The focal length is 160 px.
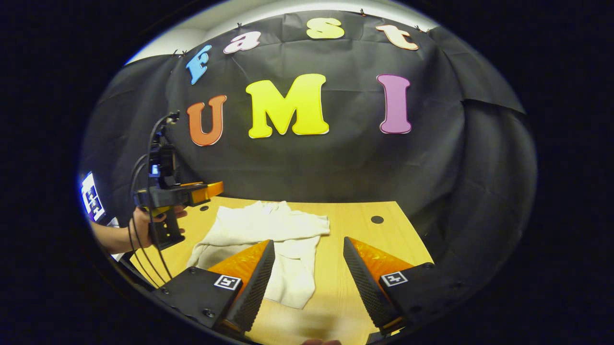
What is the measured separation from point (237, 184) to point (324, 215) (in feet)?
1.67

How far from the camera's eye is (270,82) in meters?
0.55

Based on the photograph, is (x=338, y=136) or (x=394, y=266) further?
(x=338, y=136)

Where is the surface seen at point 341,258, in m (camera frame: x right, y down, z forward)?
(0.101, 0.281, 0.401)

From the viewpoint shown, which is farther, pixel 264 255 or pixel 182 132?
pixel 182 132

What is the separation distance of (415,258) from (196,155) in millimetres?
1181

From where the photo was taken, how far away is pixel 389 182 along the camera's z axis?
2.220ft

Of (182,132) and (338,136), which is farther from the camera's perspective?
(182,132)

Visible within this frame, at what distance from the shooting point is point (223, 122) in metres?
0.65

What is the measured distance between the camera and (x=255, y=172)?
74.0 centimetres

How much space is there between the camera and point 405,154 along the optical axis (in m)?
0.61

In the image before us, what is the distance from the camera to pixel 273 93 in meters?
0.57

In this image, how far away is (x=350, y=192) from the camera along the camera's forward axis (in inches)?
28.56

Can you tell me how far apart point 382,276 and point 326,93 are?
669 millimetres

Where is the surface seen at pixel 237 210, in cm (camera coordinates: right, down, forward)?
(-33.6, 18.0, 66.1)

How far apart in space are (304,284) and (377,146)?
2.108ft

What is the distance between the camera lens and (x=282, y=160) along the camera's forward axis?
0.69 meters

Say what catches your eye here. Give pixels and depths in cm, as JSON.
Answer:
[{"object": "cream garment", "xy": [268, 230], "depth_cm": 53.2}, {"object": "wooden counter", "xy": [360, 224], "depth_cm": 55.5}]
